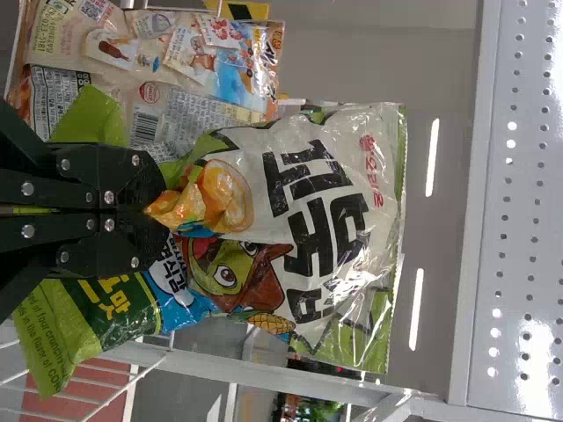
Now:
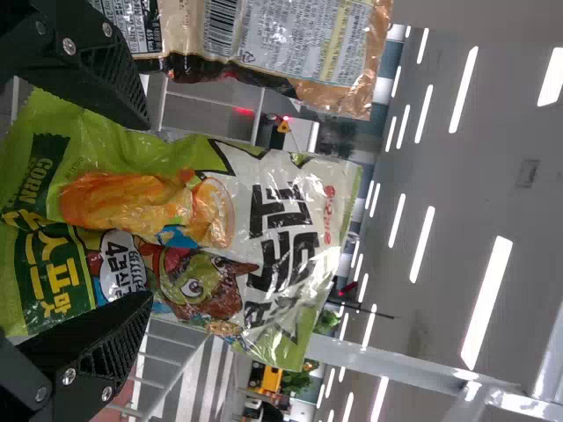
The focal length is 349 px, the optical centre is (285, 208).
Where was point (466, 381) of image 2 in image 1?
[391, 394]
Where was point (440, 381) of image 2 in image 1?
[368, 395]
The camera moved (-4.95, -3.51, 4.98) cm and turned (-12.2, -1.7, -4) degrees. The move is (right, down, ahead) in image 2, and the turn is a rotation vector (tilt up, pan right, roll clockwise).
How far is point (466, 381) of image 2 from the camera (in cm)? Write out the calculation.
Match in image 1: (391, 394)
Lens distortion: small
Corrected for the turn = (391, 394) rotated by (12.2, 1.7, 4) degrees = (383, 315)
Parallax in x = 383 - 466 = -83 px
Pixels from centre = 383 - 285 = 98 px
Depth = (focal length * move right - pixels from centre * move ahead) / parallax = (349 * (-4.95) - 98 * 4.98) / (-83) = (-1727.55 - 488.04) / (-83) = -2215.59 / (-83) = 26.7 cm
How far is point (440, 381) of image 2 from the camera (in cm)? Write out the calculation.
Match in image 1: (368, 395)
Lens distortion: small
Corrected for the turn = (368, 395) rotated by (12.2, 1.7, 4) degrees = (362, 314)
Parallax in x = 362 - 440 = -78 px
Pixels from centre = 362 - 285 = 77 px
Depth = (focal length * move right - pixels from centre * move ahead) / parallax = (349 * (-4.95) - 77 * 4.98) / (-78) = (-1727.55 - 383.46) / (-78) = -2111.01 / (-78) = 27.1 cm
